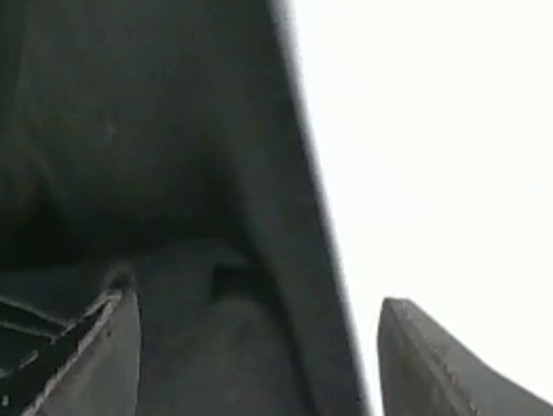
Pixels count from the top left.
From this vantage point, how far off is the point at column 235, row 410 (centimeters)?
23.8 cm.
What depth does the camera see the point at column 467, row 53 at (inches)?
7.7 in.
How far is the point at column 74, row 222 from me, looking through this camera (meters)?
0.255 m.
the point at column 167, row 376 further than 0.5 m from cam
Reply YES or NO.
NO.
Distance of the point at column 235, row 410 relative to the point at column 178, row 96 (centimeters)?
9.2 cm.
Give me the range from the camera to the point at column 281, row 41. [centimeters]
21.9 cm.
